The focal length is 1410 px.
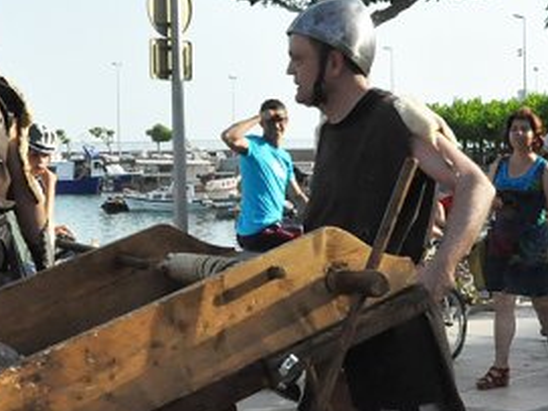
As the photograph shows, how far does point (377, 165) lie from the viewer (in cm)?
426

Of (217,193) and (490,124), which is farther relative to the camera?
(217,193)

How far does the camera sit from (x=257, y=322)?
3.50 meters

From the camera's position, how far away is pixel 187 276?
4267mm

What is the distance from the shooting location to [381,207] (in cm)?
426

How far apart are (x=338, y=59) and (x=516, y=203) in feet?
17.6

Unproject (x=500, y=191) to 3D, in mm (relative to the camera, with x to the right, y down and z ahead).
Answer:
(1535, -94, 9583)

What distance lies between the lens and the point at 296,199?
10550mm

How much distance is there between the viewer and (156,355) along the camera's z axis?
3.32 metres

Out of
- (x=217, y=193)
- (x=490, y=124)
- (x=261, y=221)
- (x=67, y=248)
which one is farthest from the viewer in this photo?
(x=217, y=193)

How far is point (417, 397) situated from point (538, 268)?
5.33 m

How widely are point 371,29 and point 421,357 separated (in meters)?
1.03

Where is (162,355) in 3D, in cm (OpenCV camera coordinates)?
(-26, 36, 332)

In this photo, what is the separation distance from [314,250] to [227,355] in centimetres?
38

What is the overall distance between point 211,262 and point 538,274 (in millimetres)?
5581

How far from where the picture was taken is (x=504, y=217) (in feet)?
31.3

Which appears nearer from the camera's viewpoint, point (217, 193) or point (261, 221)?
point (261, 221)

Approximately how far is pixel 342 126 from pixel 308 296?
3.05 feet

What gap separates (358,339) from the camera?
148 inches

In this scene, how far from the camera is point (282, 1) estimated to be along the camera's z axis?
758 inches

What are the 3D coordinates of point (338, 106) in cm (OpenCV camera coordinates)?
(20, -31, 441)

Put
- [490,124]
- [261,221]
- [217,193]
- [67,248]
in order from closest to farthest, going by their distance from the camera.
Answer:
[67,248] → [261,221] → [490,124] → [217,193]
